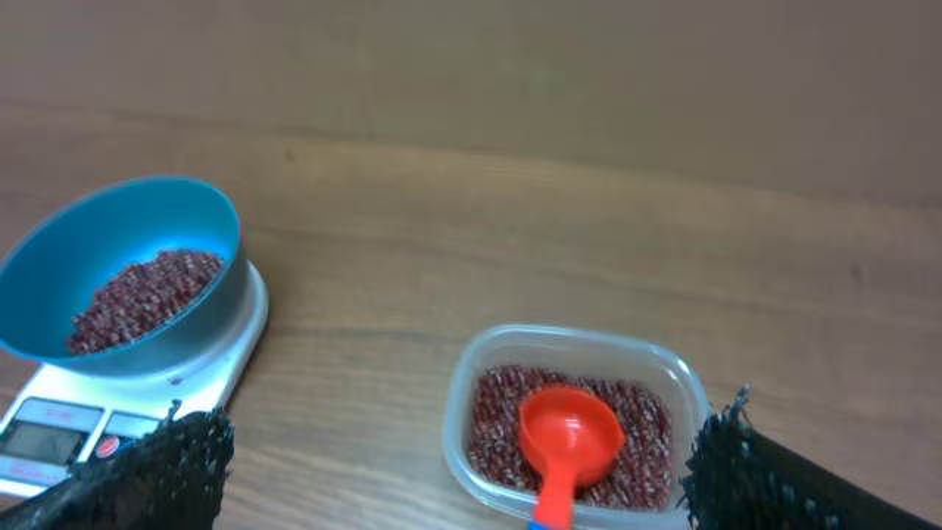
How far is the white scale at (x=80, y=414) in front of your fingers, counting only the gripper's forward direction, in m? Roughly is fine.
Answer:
0.20 m.
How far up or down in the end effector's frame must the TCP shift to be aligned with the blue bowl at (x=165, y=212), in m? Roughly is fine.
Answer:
Down by 0.06 m.
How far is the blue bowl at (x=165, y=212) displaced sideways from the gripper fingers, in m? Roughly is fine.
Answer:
Left by 0.26 m.
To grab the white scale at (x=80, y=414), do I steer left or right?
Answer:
Left.
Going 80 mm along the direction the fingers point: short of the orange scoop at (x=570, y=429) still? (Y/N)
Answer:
Y.
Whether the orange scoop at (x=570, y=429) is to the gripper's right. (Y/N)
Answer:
Y.
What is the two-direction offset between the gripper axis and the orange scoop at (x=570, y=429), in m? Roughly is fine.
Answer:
Right by 0.07 m / down by 0.17 m.
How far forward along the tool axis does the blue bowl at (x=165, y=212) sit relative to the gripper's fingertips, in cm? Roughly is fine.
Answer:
32 cm.
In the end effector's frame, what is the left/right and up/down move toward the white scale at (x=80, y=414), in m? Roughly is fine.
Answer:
Left by 0.29 m / down by 0.18 m.
